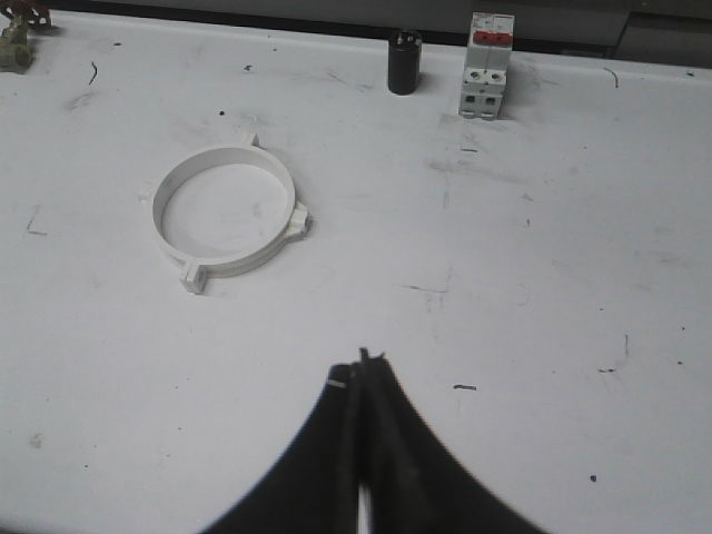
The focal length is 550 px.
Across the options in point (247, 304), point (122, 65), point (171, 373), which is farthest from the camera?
point (122, 65)

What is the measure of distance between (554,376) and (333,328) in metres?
0.157

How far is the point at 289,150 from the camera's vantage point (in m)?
0.494

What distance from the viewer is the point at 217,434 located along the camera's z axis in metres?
0.367

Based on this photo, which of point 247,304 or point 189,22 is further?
point 189,22

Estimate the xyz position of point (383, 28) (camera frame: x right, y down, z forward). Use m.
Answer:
(0.032, -0.232, 0.566)

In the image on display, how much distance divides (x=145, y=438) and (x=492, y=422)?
23.0cm

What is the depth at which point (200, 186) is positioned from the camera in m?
0.477

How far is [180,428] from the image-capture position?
0.370 m

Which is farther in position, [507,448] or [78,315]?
[78,315]

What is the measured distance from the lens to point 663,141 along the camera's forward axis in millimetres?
481

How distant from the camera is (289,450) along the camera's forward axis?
80 millimetres

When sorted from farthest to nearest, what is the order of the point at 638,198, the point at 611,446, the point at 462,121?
the point at 462,121, the point at 638,198, the point at 611,446

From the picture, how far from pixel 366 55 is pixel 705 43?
317mm

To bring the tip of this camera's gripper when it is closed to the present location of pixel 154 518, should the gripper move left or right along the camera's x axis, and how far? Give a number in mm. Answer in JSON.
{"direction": "left", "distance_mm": 125}

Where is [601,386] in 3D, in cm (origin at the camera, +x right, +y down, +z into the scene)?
(16.8, 8.9, 37.2)

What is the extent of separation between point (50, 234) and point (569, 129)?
45.4 centimetres

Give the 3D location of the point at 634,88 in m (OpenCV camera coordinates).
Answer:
(0.263, -0.155, 0.515)

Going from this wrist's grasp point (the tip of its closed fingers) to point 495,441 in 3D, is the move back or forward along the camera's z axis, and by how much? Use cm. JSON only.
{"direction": "forward", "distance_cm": 24.0}

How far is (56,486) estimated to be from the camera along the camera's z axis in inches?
13.91

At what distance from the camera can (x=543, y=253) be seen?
42.8 cm

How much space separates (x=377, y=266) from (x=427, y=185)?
0.090 metres

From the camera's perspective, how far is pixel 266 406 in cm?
37.5

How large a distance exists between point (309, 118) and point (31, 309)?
28.1 cm

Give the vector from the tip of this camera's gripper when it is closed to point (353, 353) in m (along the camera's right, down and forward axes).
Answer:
(-0.002, 0.039, 0.276)

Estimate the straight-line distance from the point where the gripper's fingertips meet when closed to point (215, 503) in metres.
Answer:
0.274

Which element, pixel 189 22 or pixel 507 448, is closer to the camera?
pixel 507 448
